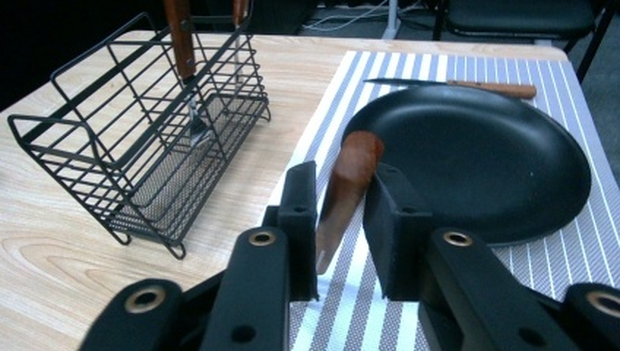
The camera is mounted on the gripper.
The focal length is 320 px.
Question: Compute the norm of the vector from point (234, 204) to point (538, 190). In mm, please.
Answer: Around 279 mm, point to point.

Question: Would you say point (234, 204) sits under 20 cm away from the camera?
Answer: no

